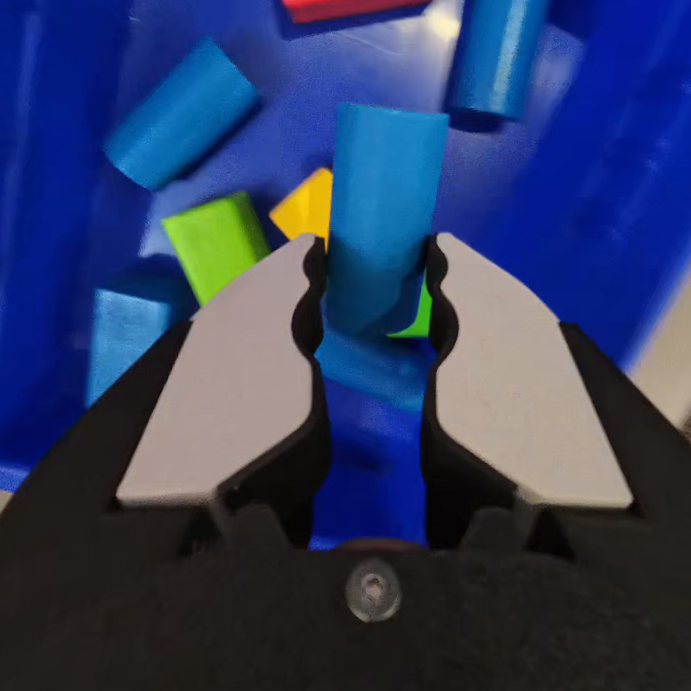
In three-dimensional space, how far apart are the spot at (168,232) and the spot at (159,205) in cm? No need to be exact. My estimate is 4 cm.
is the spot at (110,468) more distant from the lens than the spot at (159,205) no
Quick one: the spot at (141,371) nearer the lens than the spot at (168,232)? yes
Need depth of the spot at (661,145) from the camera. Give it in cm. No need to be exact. Estimated at 13 cm.
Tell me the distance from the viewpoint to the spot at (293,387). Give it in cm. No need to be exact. About 8 cm.
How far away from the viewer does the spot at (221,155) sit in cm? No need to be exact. The camera is 20 cm from the spot at (221,155).
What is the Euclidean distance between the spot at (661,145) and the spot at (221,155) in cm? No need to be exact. Estimated: 17 cm.
